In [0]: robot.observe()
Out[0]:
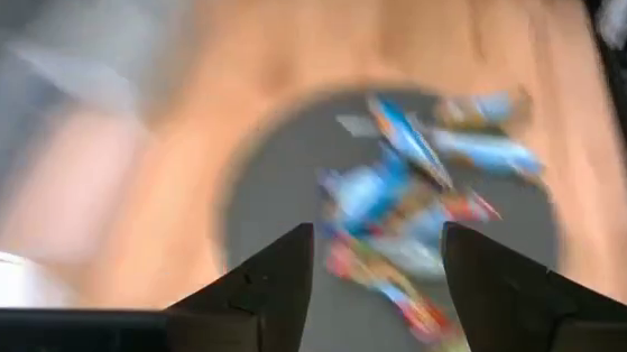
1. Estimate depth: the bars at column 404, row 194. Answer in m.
0.385 metres
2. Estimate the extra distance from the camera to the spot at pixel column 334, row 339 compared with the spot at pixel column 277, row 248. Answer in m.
0.254 metres
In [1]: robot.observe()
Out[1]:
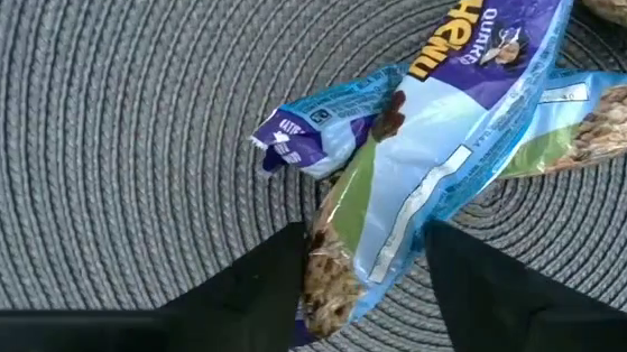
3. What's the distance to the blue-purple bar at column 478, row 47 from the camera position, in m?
0.088 metres
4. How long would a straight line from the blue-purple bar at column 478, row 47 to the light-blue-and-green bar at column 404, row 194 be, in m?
0.041 metres
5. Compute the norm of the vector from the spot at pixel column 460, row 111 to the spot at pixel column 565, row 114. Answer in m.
0.039 metres
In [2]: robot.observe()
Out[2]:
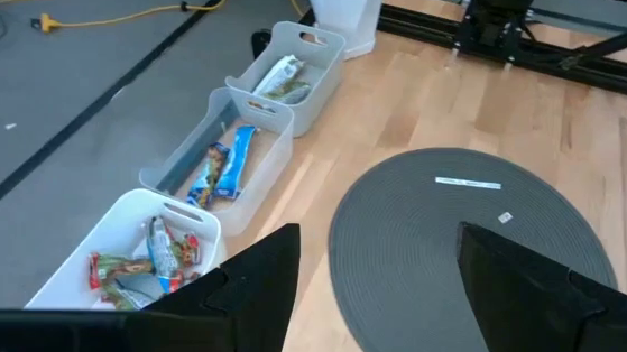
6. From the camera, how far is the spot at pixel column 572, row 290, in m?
0.061 metres
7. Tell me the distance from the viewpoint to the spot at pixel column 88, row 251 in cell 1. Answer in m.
0.126 metres
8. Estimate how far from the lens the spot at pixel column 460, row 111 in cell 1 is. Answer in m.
0.087 metres
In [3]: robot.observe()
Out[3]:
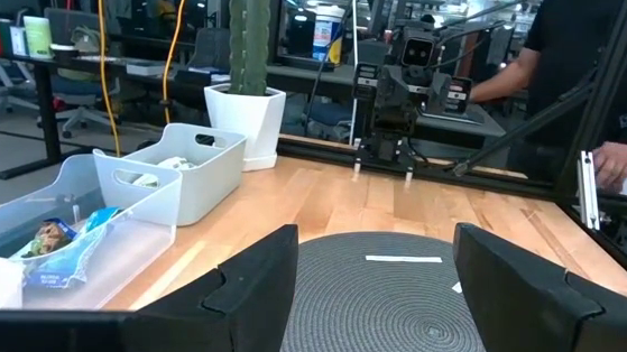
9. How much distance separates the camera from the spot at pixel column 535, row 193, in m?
0.723 metres
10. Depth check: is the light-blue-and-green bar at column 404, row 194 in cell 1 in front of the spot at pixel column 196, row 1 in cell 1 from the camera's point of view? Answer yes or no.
yes
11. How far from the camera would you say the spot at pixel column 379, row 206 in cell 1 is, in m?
0.091 metres
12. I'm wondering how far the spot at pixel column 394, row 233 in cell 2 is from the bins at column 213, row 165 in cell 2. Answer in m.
0.278 metres
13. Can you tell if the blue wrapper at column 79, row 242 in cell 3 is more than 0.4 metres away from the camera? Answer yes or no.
no
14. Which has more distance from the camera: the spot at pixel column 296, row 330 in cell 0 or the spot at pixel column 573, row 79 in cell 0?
the spot at pixel column 573, row 79 in cell 0
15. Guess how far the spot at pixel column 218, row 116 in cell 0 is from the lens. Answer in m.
0.462 metres
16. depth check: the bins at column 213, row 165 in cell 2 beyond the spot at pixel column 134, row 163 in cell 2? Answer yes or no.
no
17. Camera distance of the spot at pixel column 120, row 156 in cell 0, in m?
0.431 metres
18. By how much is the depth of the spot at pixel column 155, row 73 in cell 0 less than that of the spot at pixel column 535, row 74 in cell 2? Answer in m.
0.251 metres
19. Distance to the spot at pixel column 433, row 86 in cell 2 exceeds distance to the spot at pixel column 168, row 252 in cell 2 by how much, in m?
0.234 metres
